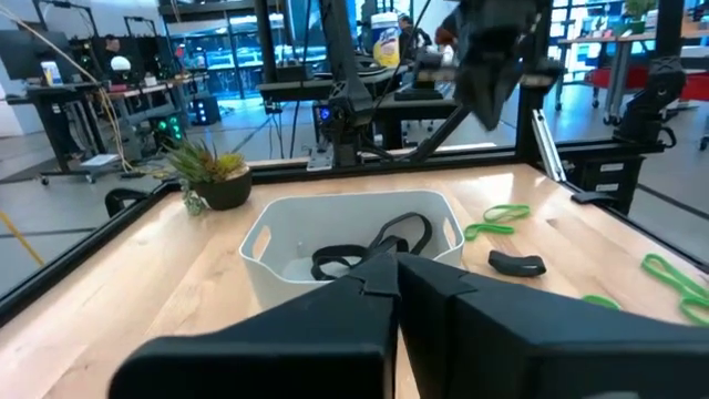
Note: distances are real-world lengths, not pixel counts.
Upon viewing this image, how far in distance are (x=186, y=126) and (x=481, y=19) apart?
4.358m

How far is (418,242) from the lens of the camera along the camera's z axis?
40.7cm

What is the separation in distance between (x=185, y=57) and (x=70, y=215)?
226.2 cm

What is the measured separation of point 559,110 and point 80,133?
4.992m

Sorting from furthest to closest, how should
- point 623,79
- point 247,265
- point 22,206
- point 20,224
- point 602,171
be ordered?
point 623,79
point 22,206
point 20,224
point 602,171
point 247,265

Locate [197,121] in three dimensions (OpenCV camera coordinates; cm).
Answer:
(-189.1, -96.9, 423.3)

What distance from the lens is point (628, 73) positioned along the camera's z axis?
3623 mm

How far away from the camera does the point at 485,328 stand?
0.056 metres

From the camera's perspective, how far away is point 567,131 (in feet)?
10.543

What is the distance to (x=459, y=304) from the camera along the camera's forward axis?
0.064m

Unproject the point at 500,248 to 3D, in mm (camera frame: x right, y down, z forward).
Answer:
(172, 55, 432)

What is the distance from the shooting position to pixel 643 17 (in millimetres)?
3451

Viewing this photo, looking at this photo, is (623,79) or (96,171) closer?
(96,171)

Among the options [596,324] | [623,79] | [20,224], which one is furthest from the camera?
[623,79]

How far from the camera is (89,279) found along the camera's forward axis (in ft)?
1.422

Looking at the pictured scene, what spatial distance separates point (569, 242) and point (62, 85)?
4.216 meters

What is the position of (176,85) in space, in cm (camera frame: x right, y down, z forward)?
(-203.1, -131.8, 400.5)

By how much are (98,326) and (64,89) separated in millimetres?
3904

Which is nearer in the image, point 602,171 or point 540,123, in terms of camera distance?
point 540,123

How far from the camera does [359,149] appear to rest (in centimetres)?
72.3

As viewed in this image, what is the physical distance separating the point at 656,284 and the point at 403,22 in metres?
1.289

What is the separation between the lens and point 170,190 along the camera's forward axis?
699 mm

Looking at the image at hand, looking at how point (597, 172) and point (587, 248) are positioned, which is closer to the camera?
point (587, 248)
